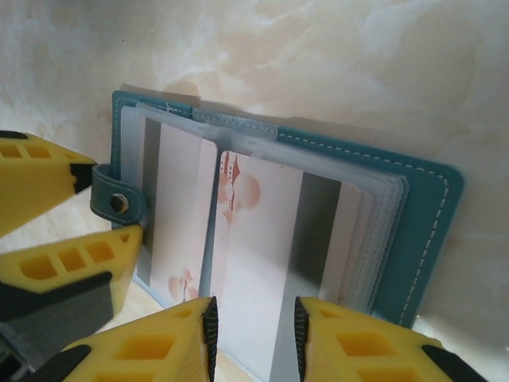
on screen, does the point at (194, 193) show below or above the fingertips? Above.
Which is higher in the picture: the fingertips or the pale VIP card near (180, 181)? The pale VIP card near (180, 181).
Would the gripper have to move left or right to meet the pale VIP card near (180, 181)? Left.
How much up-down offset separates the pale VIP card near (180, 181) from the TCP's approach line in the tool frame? 0.019 m up.
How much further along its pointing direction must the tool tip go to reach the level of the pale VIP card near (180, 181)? 0.054 m.
